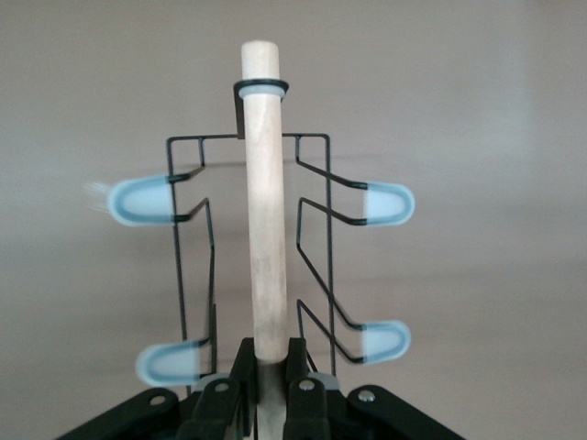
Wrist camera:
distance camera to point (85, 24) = 39.8 cm
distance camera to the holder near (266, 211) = 13.3 cm
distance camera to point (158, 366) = 15.5 cm
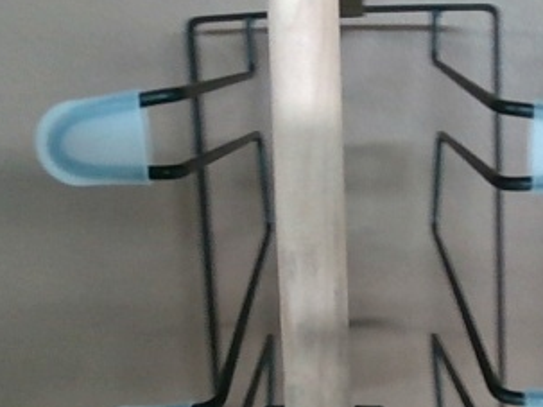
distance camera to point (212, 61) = 33.1 cm
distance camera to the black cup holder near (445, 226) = 34.1 cm
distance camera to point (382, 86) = 33.1 cm
